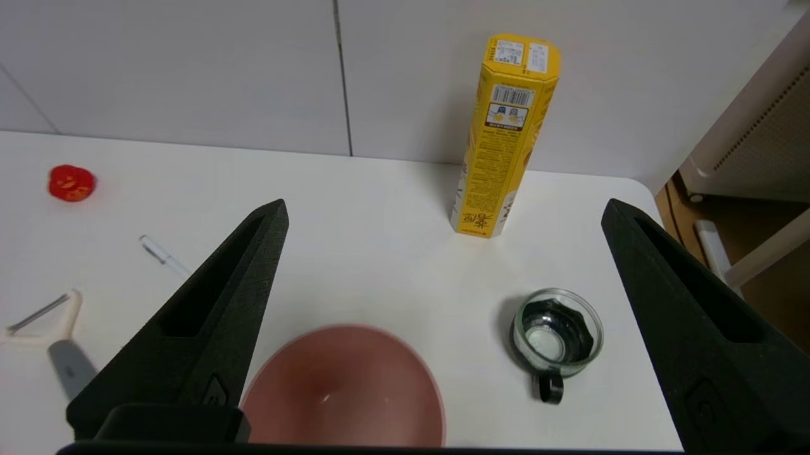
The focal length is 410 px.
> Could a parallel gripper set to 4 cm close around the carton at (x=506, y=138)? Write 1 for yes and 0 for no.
0
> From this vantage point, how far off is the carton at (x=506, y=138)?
35.5 cm.
